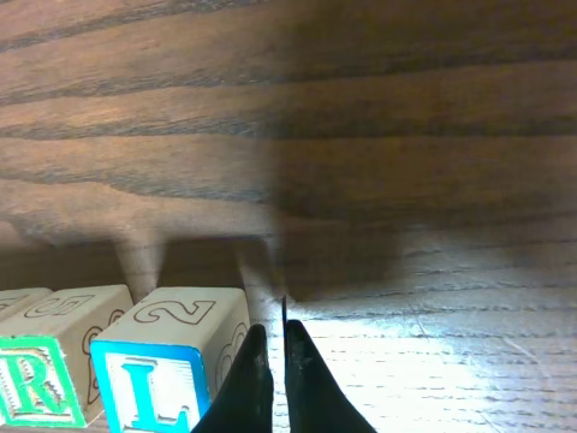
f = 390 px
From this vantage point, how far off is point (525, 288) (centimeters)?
Estimated at 9.4 centimeters.
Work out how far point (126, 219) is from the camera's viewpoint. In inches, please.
That's 4.5 inches.
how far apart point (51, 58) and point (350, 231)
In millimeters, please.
Straight line: 97 millimeters.
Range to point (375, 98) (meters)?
Its depth is about 0.091 meters.
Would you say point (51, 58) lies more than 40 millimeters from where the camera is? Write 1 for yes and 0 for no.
1
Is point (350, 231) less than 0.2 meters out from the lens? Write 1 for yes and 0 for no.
1
